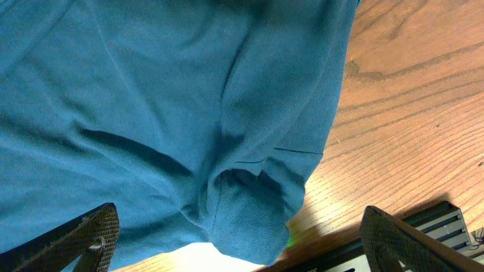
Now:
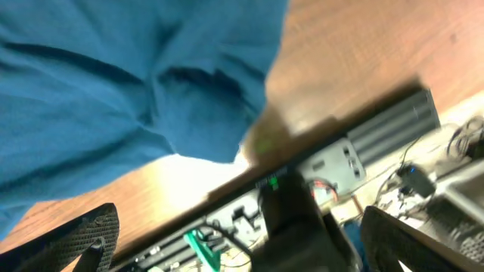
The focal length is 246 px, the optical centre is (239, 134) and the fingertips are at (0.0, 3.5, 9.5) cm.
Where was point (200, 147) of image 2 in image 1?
[242, 248]
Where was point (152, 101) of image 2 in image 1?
[202, 198]
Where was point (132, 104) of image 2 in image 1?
[179, 193]
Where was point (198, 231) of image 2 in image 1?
out of view
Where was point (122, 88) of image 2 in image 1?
[173, 177]
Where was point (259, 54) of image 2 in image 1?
[302, 161]
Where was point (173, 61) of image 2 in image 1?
[228, 166]
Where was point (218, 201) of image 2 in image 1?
out of view
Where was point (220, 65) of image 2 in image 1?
[265, 167]
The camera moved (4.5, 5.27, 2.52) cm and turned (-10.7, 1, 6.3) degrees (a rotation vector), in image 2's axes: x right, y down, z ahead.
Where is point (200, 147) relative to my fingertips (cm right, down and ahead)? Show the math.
Same point in image 1: (242, 248)
Lens distortion: small
With the camera's turn undone = (242, 248) rotated by (10.7, -1, -6.3) degrees = (247, 195)
Disparity in y = 195 - 147 = 48 px
Pixels from centre = 195 - 134 = 61 px
Depth = (focal length * move down - pixels from centre * move ahead) / disparity = (246 * 5.27 - 61 * 2.52) / 48 = (1296.42 - 153.72) / 48 = 1142.7 / 48 = 23.8 cm
Right of the camera = (x - centre x) * depth / focal length = (200 - 239) * 23.8 / 246 = -3.8 cm
Down from the camera = (y - centre y) * depth / focal length = (147 - 134) * 23.8 / 246 = 1.3 cm
From the fingertips = (right, down, depth) - fingertips = (-3.8, 1.3, 23.8) - (0.0, 3.5, 9.5) = (-3.8, -2.2, 14.3) cm
If I closed now, would that point be between the fingertips? no
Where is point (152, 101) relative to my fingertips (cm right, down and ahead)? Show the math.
Same point in image 1: (202, 198)
Lens distortion: small
With the camera's turn undone = (202, 198) rotated by (10.7, -1, -6.3) degrees = (203, 155)
Disparity in y = 155 - 101 = 54 px
Pixels from centre = 155 - 134 = 21 px
Depth = (focal length * move down - pixels from centre * move ahead) / disparity = (246 * 5.27 - 21 * 2.52) / 54 = (1296.42 - 52.92) / 54 = 1243.5 / 54 = 23.0 cm
Right of the camera = (x - centre x) * depth / focal length = (152 - 239) * 23.0 / 246 = -8.1 cm
Down from the camera = (y - centre y) * depth / focal length = (101 - 134) * 23.0 / 246 = -3.1 cm
From the fingertips = (right, down, depth) - fingertips = (-8.1, -3.1, 23.0) - (0.0, 3.5, 9.5) = (-8.1, -6.6, 13.5) cm
If I closed now, would that point be between the fingertips? no
